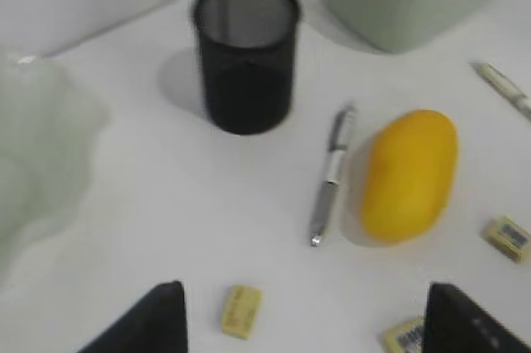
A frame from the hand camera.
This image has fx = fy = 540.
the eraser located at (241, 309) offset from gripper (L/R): 3.8 centimetres to the left
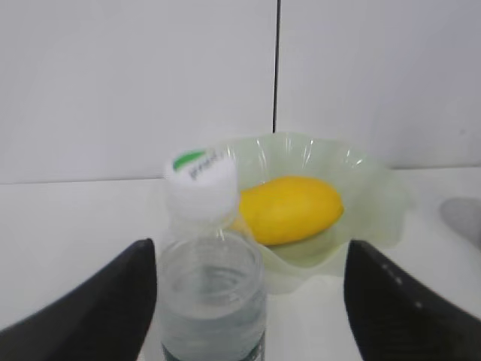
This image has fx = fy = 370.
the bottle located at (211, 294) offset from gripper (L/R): 1.6 centimetres to the left
